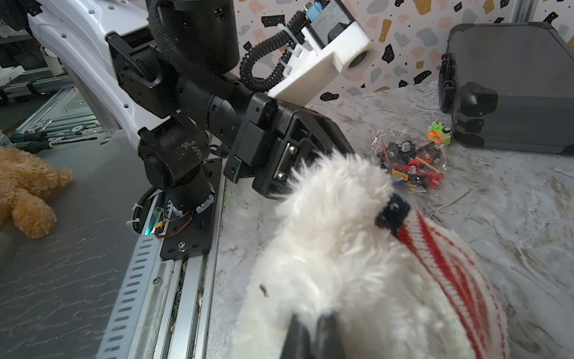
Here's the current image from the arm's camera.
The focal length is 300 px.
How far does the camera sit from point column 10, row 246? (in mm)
534
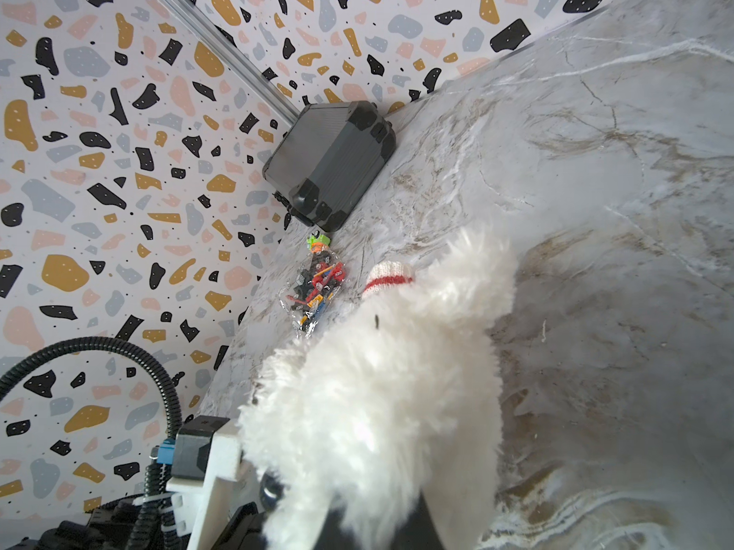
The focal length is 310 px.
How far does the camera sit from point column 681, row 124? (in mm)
252
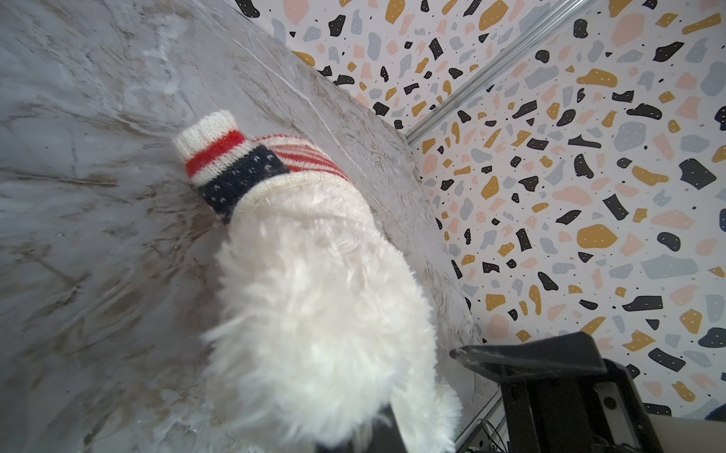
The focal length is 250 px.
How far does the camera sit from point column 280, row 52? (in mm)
489
